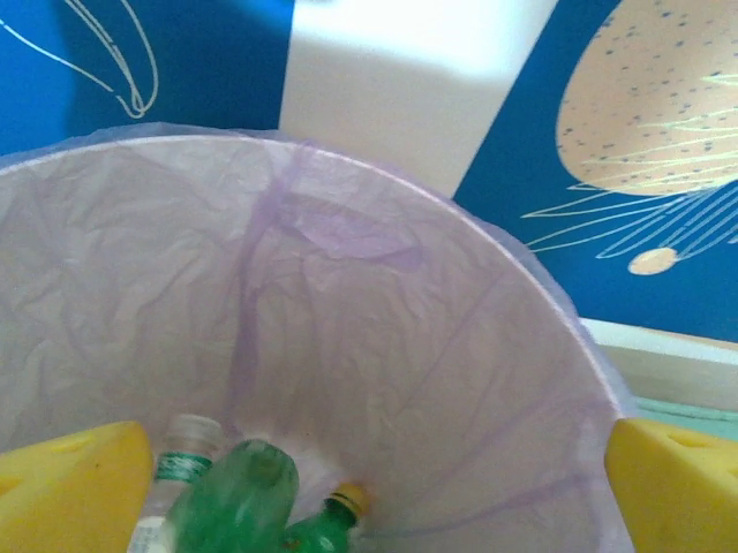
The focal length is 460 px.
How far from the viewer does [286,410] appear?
368mm

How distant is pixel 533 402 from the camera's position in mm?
194

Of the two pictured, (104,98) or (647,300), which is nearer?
(104,98)

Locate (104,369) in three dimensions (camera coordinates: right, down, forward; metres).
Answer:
(-0.152, 0.054, 0.258)

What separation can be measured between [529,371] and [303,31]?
7.80 inches

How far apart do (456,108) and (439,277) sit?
0.347ft

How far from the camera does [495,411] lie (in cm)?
21.7

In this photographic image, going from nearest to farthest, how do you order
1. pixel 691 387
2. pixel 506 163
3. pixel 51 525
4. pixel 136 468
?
pixel 51 525, pixel 136 468, pixel 506 163, pixel 691 387

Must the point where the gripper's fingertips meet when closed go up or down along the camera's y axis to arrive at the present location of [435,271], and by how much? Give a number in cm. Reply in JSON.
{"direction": "up", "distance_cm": 3.7}

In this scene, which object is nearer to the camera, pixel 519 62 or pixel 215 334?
pixel 519 62

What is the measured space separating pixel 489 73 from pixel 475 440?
19.7 centimetres

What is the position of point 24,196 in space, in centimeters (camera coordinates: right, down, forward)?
(-12.7, -2.9, 16.5)

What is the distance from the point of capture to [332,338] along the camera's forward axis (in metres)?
0.29

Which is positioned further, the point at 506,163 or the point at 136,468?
the point at 506,163

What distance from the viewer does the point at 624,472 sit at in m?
0.09

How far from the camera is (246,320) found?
293 mm

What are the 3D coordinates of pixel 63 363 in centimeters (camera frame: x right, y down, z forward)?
(-15.7, 4.5, 23.0)

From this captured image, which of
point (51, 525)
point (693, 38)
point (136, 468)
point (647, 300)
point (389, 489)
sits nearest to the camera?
point (51, 525)

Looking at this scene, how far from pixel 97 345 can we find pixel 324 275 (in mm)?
128

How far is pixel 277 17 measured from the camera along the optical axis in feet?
0.73

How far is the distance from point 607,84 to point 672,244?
0.558ft

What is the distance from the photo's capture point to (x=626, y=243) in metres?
0.35

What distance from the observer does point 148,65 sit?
241 millimetres

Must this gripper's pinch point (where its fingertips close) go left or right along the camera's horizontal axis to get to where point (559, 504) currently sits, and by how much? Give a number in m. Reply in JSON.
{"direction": "right", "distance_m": 0.073}

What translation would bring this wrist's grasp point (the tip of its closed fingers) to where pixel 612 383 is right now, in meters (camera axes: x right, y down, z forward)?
(0.090, 0.006, 0.076)

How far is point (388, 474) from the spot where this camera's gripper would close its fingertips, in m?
0.25

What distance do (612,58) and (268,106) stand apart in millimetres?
191
